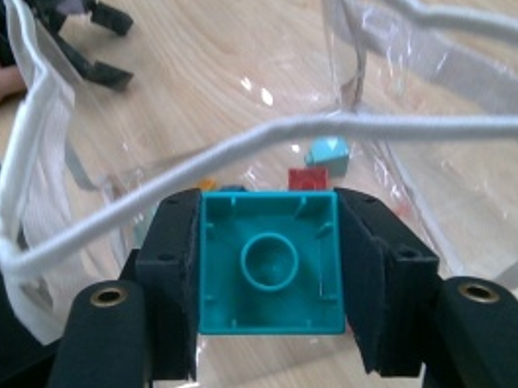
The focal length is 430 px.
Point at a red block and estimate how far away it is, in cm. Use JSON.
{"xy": [309, 179], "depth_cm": 33.4}
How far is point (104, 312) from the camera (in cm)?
6.4
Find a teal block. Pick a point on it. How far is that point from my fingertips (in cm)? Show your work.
Where the fingertips would meet: pixel (264, 216), depth ≈ 11.2 cm
Teal block: pixel (269, 255), depth ≈ 9.6 cm
Forward = object depth - fingertip depth = 9.6 - 11.2 = -1.6 cm
Right of the fingertips ≈ 0.0 cm
Down from the fingertips ≈ 0.8 cm
Total distance = √(forward² + right² + down²) = √((-1.6)² + 0.0² + 0.8²) = 1.8 cm
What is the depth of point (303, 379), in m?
0.291
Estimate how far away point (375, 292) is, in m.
0.076
